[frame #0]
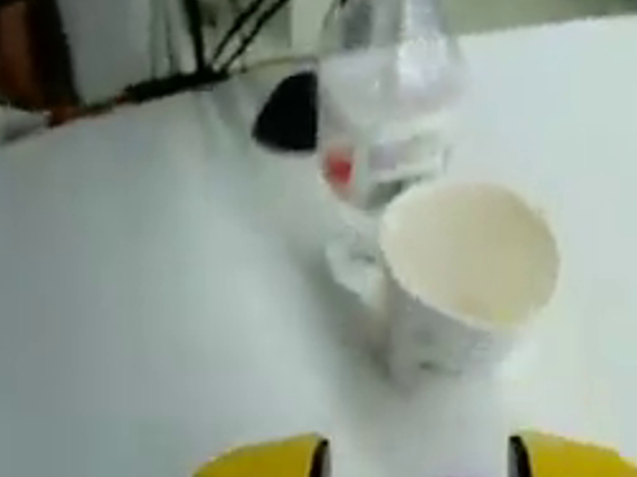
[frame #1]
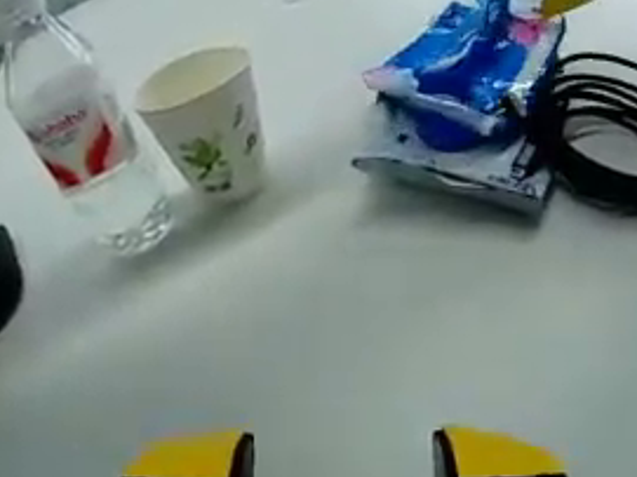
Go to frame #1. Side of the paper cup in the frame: left.
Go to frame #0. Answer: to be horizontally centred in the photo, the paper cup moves left.
